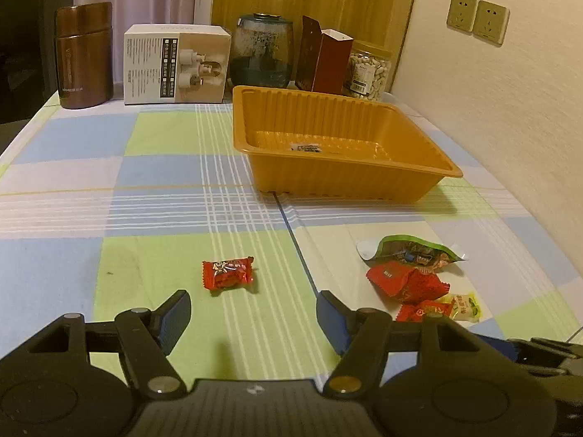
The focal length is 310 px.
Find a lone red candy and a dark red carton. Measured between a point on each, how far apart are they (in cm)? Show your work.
Lone red candy: at (228, 274), depth ≈ 22.9 cm
Dark red carton: at (326, 60), depth ≈ 53.6 cm
Gap across the image ≈ 38.6 cm
Depth gap = 53.6 − 22.9 = 30.7 cm
Total distance = √(gap across the image² + depth gap²) = √(38.6² + 30.7²) = 49.3 cm
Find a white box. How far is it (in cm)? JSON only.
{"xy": [176, 65], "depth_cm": 46.3}
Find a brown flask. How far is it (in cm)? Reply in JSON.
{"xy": [83, 56], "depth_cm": 41.5}
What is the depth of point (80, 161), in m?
0.345
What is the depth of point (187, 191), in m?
0.324
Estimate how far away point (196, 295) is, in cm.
22.7
